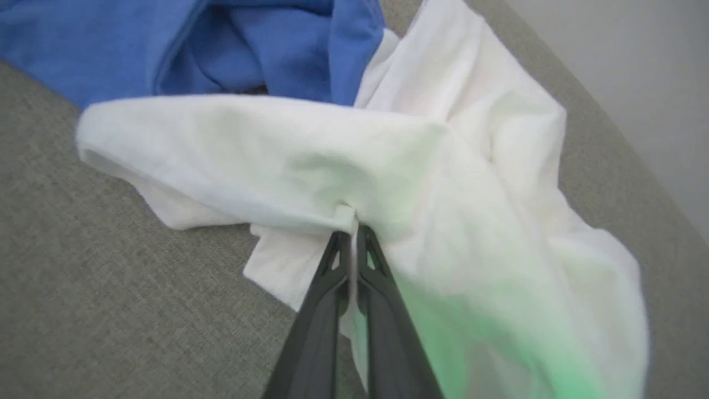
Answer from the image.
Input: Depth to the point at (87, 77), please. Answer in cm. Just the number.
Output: 12.8
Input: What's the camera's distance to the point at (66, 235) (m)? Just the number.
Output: 0.112
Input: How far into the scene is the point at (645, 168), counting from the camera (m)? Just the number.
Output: 0.199
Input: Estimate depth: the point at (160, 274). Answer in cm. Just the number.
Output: 11.4
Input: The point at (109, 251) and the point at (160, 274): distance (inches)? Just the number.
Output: 0.9
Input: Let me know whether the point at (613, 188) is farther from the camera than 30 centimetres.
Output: no
